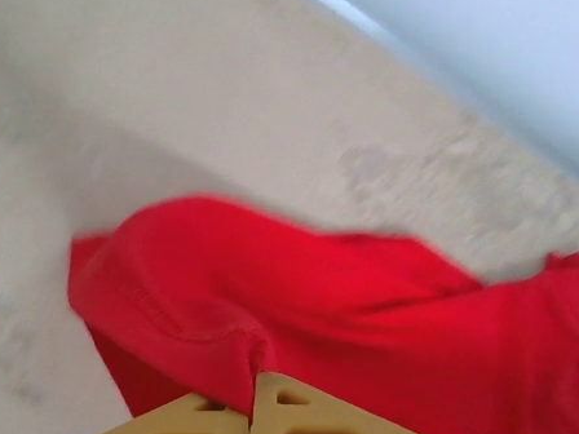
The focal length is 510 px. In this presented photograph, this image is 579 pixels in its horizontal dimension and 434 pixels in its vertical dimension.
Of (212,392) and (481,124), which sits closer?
(212,392)

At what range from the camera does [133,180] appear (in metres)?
0.346

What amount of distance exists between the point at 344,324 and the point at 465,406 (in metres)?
0.143

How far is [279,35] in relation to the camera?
18.08 inches

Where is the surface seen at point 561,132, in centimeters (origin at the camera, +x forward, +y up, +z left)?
(73.5, 11.9, -37.9)

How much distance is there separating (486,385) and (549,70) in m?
0.405

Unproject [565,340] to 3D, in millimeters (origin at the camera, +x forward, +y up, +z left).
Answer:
(523, -122, -273)

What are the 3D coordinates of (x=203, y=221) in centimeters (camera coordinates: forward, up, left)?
(35.7, -0.3, 6.2)

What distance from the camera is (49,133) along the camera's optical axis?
32.2 cm

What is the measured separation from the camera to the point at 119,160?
34.4 cm

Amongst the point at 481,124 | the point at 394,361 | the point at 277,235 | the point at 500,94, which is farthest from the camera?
the point at 500,94

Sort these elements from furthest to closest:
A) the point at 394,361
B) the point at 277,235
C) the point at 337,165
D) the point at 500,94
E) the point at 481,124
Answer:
the point at 500,94 > the point at 481,124 > the point at 337,165 > the point at 394,361 > the point at 277,235

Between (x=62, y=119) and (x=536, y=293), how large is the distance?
0.466 m

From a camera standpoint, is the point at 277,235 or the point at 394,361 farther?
the point at 394,361

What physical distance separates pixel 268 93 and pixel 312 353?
21.7cm

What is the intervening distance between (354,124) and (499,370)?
0.851ft

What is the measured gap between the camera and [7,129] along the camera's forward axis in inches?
12.11

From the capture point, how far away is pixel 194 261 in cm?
34.3

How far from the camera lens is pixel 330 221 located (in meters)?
0.432

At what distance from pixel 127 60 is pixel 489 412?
1.385 ft

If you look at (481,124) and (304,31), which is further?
(481,124)

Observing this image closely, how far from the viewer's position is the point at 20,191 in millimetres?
303

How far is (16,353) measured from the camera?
27.9 cm
